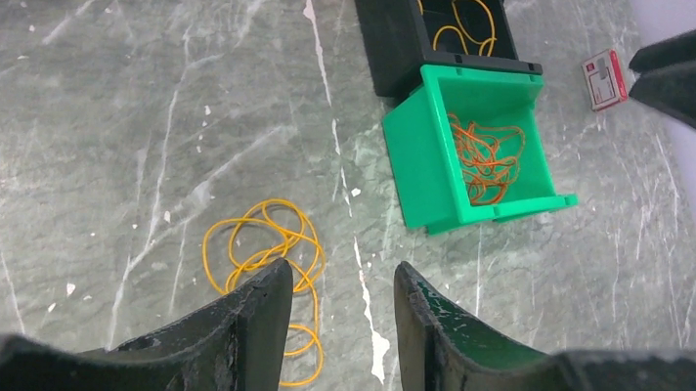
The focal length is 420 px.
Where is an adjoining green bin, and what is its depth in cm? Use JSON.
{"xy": [489, 96], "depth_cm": 37.2}
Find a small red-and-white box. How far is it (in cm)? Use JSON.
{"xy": [600, 66], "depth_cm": 54.9}
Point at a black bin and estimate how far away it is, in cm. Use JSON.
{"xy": [405, 7], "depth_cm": 32.0}
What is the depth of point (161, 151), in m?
0.280
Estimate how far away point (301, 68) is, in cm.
34.8
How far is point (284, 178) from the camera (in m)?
0.320
